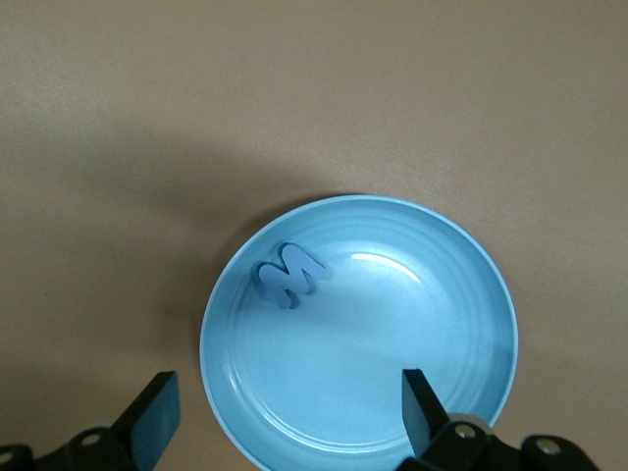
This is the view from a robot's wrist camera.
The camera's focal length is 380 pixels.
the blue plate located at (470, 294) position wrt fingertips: 11 cm right, then 1 cm up, then 8 cm forward
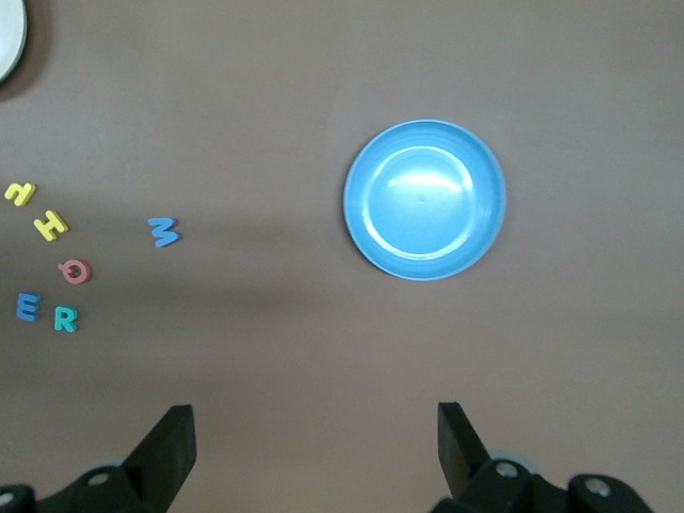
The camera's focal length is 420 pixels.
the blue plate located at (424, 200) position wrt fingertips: 12 cm right, then 9 cm up, then 38 cm forward
